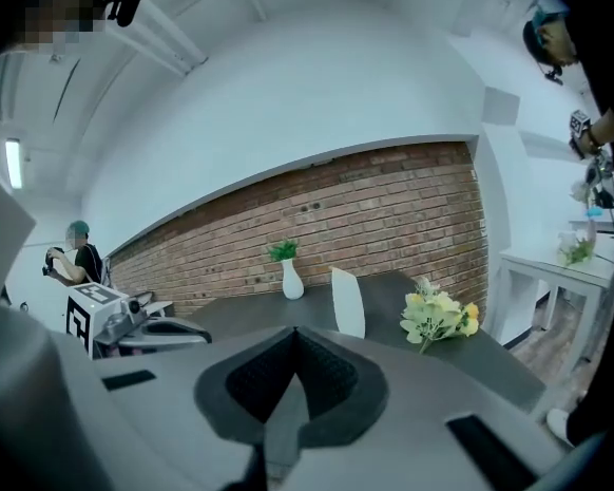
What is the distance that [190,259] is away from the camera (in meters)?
1.05

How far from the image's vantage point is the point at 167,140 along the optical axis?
2.761 feet

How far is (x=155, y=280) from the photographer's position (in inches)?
45.45

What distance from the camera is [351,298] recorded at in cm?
37.0

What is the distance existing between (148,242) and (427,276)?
2.29 m

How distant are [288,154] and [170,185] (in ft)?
2.90

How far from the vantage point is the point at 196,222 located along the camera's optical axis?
3.309 ft

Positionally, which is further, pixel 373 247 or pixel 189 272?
pixel 189 272

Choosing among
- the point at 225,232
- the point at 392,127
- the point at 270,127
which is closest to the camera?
the point at 392,127

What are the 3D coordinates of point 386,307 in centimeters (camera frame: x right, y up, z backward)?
(28.1, -21.6, -50.7)

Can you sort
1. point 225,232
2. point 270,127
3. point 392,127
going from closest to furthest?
point 392,127 → point 270,127 → point 225,232

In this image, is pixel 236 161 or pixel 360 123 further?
pixel 236 161

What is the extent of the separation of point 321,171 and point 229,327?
0.91 metres

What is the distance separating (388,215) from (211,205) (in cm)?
112.5

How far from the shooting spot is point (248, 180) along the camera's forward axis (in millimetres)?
808

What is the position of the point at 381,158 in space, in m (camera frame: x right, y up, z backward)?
(0.421, 0.485, -0.795)

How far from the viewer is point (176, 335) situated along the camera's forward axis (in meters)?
0.14

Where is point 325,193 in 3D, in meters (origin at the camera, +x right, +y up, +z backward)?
(0.104, 0.288, -0.862)

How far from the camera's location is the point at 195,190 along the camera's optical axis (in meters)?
0.83

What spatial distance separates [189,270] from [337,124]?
1.40 m

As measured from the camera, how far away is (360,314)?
0.37 meters

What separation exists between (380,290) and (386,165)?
0.67 meters

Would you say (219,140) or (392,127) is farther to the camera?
(219,140)
